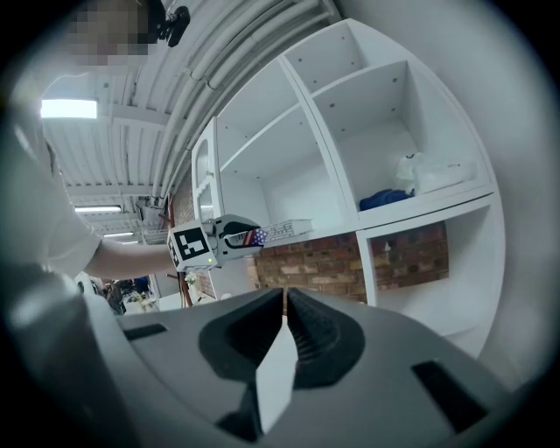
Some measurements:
[INFO] camera depth of pixel 183,177: 72.8 inches
[INFO] range to pixel 330,290: 22.0 inches
[INFO] real distance pixel 276,243 to pixel 330,290: 16.7 inches
[INFO] line length pixel 183,177 to pixel 217,210: 83.9 inches
[INFO] line length pixel 262,136 to pixel 196,279: 71.2 inches
[INFO] pixel 262,136 depth (from camera): 13.7 inches
[INFO] distance camera to pixel 308,161: 20.1 inches
[INFO] pixel 217,210 camera range: 18.2 inches
